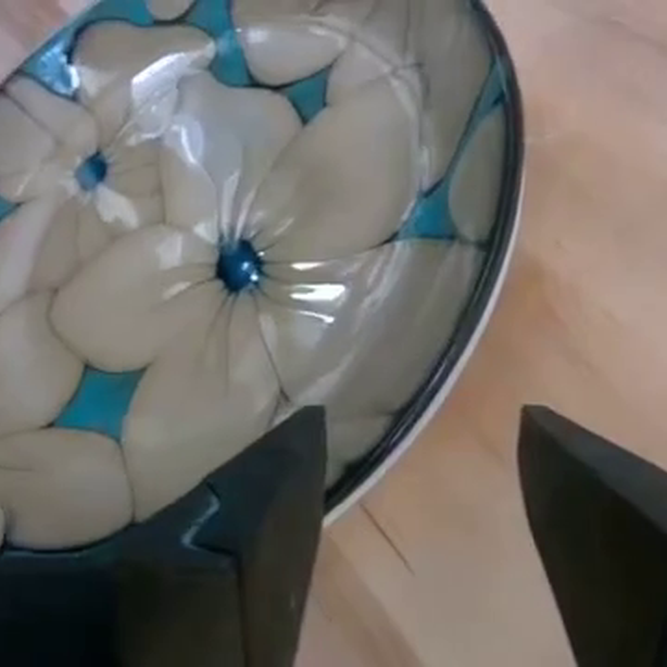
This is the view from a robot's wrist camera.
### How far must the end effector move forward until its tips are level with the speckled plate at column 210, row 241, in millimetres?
84 millimetres

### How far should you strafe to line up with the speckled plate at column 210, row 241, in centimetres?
6.4 centimetres to the left

